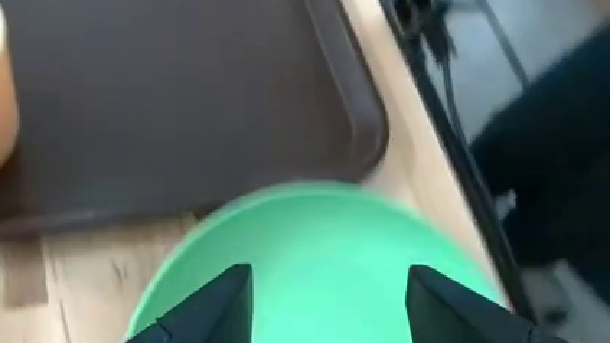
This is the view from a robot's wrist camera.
Prompt: How far does the camera sit from point [84, 35] (mm)? No need to be exact.
Response: 322 mm.

Prompt: How far does the camera sit from the plate at [326, 304] (mm)? No need to be exact.
Response: 301 mm.

Prompt: How far does the camera sit from point [328, 19] (mm)? No need to be exact.
Response: 412 mm.

